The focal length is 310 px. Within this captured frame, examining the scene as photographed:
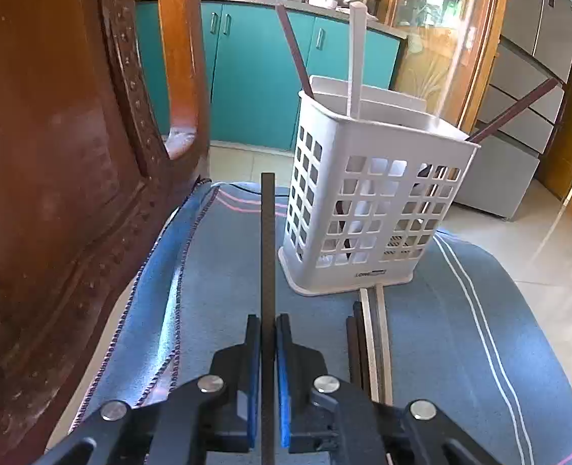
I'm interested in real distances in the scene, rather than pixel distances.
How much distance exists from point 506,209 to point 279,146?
1.45 meters

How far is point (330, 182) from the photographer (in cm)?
20.1

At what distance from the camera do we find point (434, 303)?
10.86 inches

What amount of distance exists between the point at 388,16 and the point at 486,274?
175.2 centimetres

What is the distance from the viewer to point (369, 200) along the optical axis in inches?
8.59

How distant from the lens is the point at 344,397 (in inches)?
2.80

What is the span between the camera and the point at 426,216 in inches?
9.76

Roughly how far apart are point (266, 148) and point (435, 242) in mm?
1328

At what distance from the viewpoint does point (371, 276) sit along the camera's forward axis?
10.93 inches

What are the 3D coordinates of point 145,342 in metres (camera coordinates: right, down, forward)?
(-0.094, 0.073, 0.183)

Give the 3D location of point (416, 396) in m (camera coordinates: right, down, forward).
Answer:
(0.099, 0.120, 0.193)

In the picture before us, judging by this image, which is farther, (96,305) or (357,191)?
(357,191)

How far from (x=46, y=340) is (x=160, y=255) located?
13.9cm

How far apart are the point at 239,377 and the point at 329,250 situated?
6.73 inches

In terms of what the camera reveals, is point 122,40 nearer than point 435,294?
Yes

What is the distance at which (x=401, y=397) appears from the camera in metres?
0.19

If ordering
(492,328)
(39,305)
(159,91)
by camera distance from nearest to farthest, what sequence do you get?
(39,305) → (492,328) → (159,91)

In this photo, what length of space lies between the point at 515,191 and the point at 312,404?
2.02 m

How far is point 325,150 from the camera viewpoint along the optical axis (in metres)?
0.19

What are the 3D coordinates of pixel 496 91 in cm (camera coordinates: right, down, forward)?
(106.7, -71.8, 118.0)

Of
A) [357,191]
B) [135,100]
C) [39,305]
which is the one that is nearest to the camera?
[39,305]

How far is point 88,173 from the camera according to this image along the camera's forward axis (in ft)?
0.41

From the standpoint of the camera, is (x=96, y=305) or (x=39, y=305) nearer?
(x=39, y=305)
